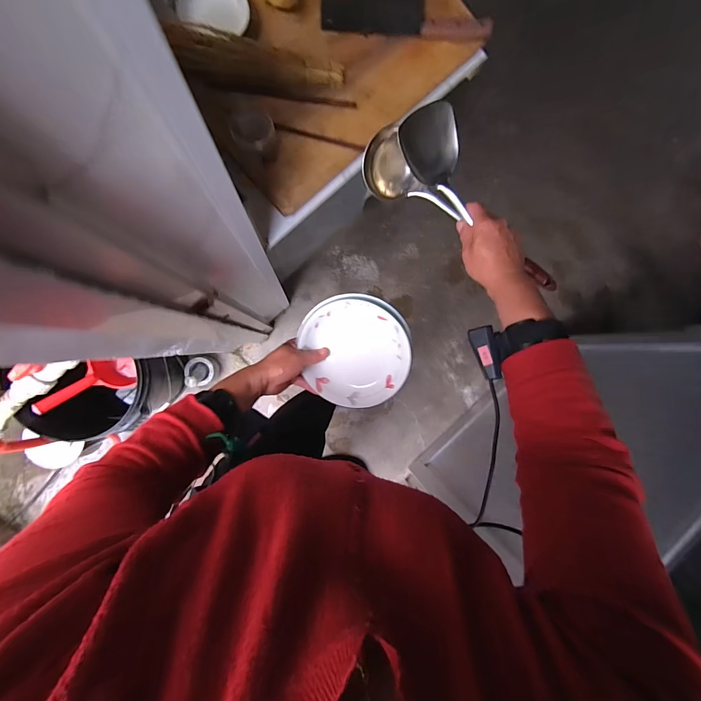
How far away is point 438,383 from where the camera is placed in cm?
150.5

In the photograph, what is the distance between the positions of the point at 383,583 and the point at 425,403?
1290mm

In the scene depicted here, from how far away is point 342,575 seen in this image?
246 millimetres

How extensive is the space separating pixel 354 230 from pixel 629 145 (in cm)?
154.1

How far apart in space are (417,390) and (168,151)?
1350 mm

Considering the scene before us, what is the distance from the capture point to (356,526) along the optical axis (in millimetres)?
293

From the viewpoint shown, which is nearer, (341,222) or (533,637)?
(533,637)

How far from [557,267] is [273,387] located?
1.54 meters

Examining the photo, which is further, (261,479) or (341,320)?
(341,320)

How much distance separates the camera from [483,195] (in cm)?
144.0

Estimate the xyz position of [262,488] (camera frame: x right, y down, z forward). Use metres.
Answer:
(-0.074, 0.115, 0.293)

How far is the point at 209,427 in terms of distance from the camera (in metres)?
0.46

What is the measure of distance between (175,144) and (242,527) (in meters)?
0.29

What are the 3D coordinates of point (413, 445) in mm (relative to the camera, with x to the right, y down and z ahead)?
(271, 406, 1497)

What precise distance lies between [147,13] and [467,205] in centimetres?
42.7

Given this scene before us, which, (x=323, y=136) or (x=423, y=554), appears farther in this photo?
(x=323, y=136)

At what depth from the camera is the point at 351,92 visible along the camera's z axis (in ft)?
2.02

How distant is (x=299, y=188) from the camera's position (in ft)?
1.98

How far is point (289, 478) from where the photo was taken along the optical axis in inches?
12.06

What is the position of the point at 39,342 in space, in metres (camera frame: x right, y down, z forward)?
(-0.331, -0.009, 0.372)

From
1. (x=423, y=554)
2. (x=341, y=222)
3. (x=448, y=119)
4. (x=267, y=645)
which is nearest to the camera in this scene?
(x=267, y=645)

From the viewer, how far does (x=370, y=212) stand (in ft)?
4.64

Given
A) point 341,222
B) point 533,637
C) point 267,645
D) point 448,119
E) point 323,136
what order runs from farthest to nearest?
point 341,222
point 323,136
point 448,119
point 533,637
point 267,645
